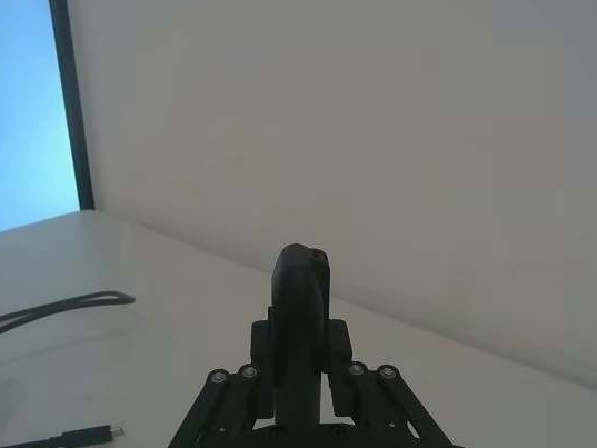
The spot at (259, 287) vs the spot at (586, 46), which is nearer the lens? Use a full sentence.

Looking at the spot at (259, 287) and the spot at (586, 46), what sits nearer the lens is the spot at (586, 46).

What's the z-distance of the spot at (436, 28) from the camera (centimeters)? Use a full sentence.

The spot at (436, 28) appears at a camera distance of 31.5 centimeters.

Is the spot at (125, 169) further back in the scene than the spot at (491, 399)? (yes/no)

Yes

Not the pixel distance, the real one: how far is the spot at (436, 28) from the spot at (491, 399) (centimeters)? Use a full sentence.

In the real scene, the spot at (436, 28) and the spot at (491, 399) are separated by 24.7 centimeters, point to point.

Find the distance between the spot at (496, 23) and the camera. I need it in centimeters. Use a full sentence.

The distance from the camera to the spot at (496, 23) comes out to 29.4 centimeters.

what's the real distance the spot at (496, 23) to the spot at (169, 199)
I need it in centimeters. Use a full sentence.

In the real scene, the spot at (496, 23) and the spot at (169, 199) are separated by 39.3 centimeters, point to point.

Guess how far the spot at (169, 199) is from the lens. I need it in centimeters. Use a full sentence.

By my estimate, the spot at (169, 199) is 54.0 centimeters from the camera.

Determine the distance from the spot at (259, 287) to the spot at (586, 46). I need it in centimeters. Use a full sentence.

From the spot at (259, 287) to the spot at (586, 46) it is 28.2 centimeters.

